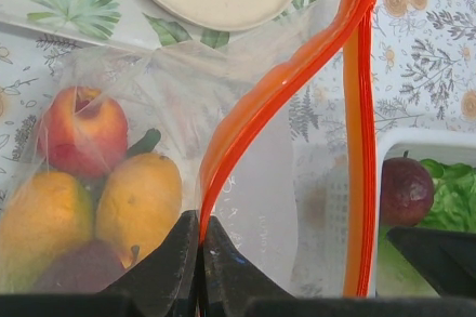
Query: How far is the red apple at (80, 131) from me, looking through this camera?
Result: I'd say 27.9 cm.
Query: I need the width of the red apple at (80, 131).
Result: Somewhere near 6.0 cm.
